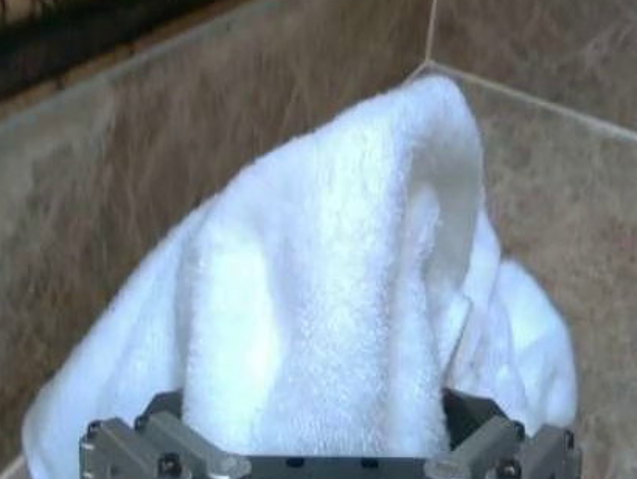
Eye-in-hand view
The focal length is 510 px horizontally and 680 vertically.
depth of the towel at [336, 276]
Around 17.9 centimeters.
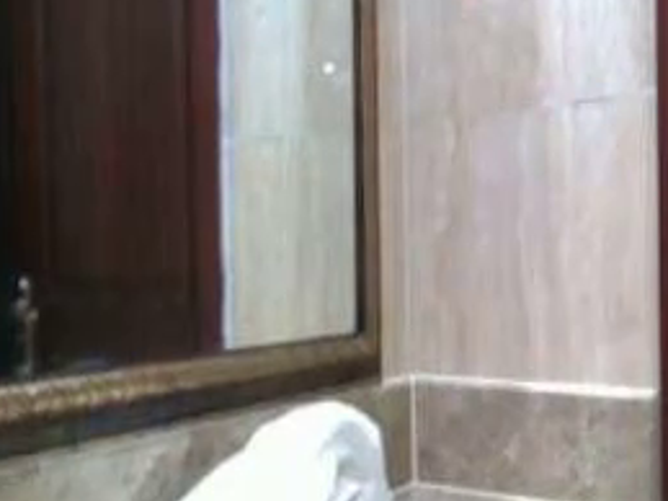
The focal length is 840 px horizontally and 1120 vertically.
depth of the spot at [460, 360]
Around 120.6 centimeters.
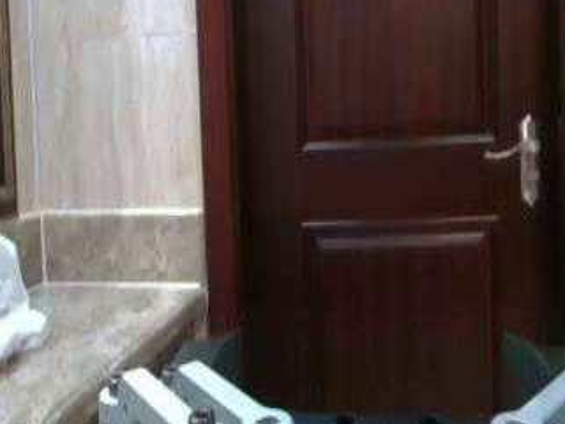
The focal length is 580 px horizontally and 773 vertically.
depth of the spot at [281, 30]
Around 132.1 centimeters.
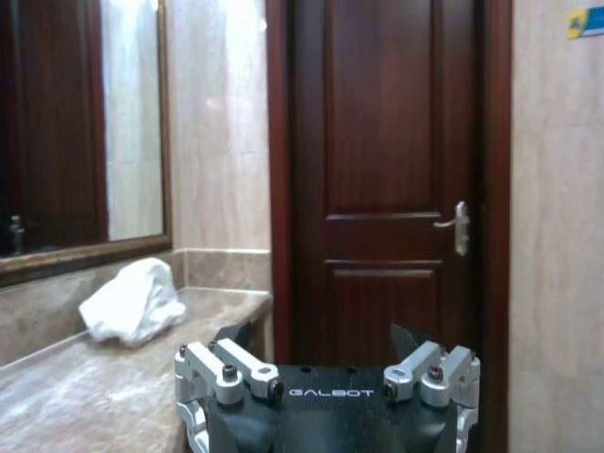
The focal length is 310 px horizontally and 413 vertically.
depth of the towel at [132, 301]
Around 76.9 centimeters.
